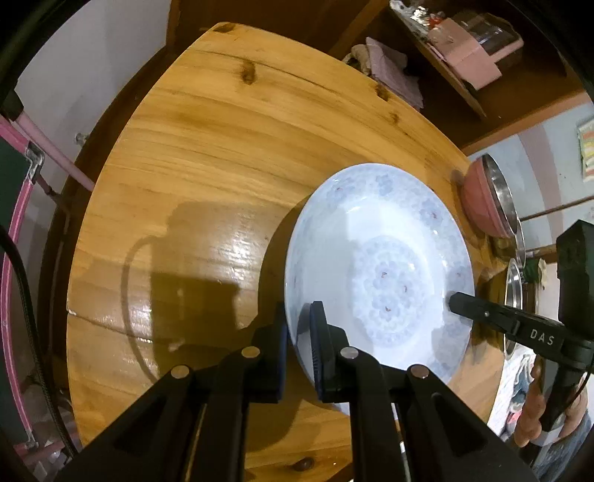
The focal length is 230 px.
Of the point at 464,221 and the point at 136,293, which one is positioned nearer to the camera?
the point at 136,293

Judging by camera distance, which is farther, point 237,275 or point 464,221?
point 464,221

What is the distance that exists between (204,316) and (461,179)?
0.375 meters

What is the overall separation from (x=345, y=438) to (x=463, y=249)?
7.48 inches

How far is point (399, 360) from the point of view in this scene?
0.146 meters

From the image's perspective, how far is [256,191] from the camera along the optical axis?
13.9 centimetres

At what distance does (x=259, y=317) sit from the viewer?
0.128 meters

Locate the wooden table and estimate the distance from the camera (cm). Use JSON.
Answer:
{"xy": [208, 171], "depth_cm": 12.9}

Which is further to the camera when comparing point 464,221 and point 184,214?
point 464,221

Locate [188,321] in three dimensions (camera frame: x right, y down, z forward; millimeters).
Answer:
(-58, 38, 112)

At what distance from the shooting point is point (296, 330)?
0.109 metres

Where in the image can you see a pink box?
(471, 56)

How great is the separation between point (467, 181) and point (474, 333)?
208mm

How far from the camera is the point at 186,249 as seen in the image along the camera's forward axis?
118mm

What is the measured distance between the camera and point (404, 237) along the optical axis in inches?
6.71

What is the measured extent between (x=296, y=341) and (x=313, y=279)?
0.041 metres

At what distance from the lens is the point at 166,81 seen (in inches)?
4.86

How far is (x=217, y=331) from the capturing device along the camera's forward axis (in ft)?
0.384

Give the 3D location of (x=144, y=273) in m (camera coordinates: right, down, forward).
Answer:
(-0.083, 0.012, 0.106)
